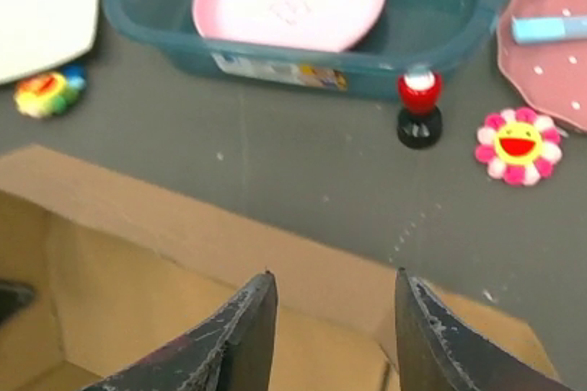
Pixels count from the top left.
How far forward is the pink flower toy, measured from the fingertips along where the gripper points (inches)? Format: JSON
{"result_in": 10.7}
Tell me which way, left or right, the TCP should go for the box at (129, 260). Format: JSON
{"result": "left"}
How far must I push the gripper forward so the fingertips line up with the box at (129, 260) (inches)? Format: JSON
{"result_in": 5.2}
How far laterally do the gripper fingers have to travel to be aligned with the pink flower toy (inches)? Format: JSON Positive means right.
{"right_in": 5.9}
